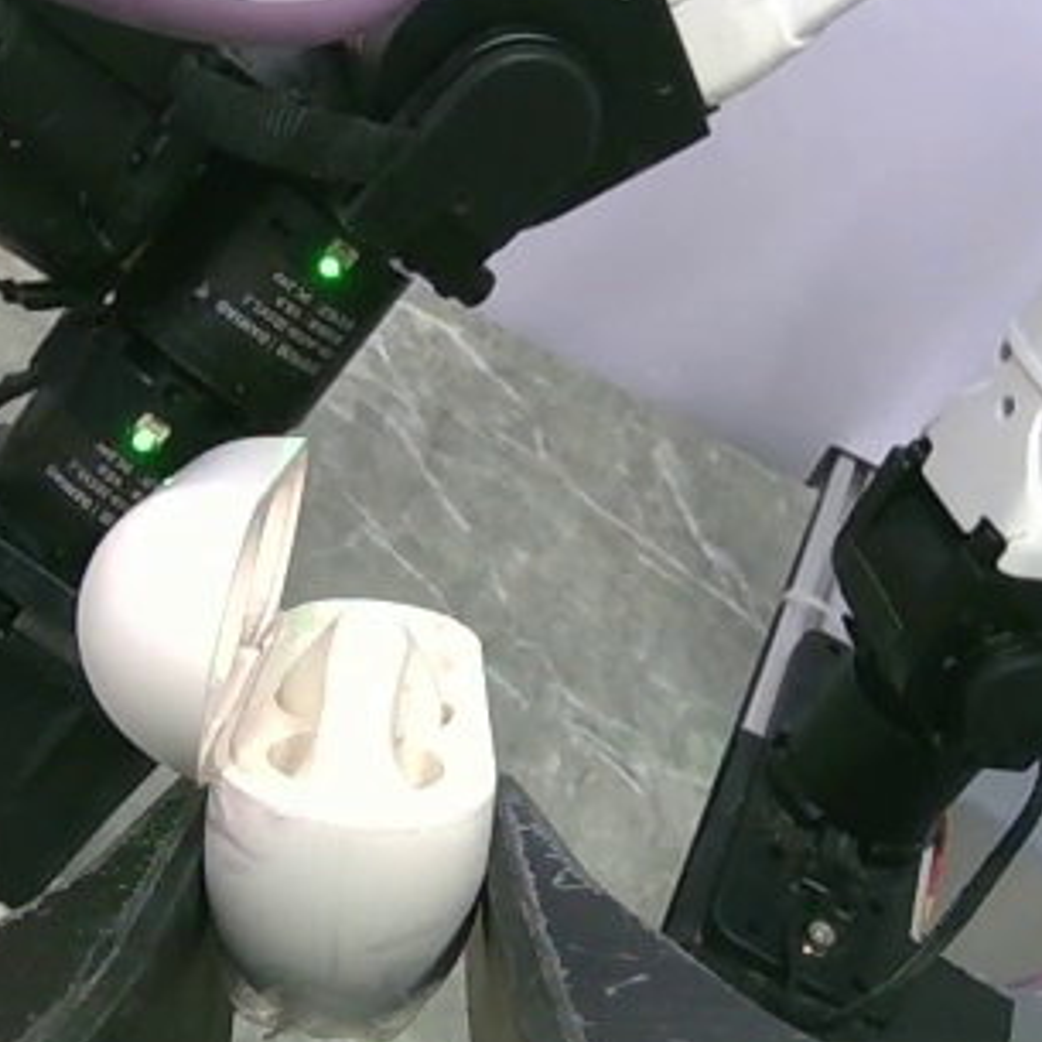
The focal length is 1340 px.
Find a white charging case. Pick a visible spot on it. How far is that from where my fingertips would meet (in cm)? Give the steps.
Where the fingertips would meet: at (362, 796), depth ~ 14.9 cm
White charging case: at (333, 715), depth ~ 10.9 cm
Ahead = object depth - fingertip depth = 10.9 - 14.9 = -4.0 cm
Right of the fingertips ~ -0.1 cm
Down from the fingertips ~ -1.1 cm
Straight-line distance = sqrt(ahead**2 + right**2 + down**2) = sqrt((-4.0)**2 + (-0.1)**2 + (-1.1)**2) = 4.1 cm
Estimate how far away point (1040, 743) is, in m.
0.436
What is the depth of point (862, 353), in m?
0.723
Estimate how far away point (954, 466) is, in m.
0.413
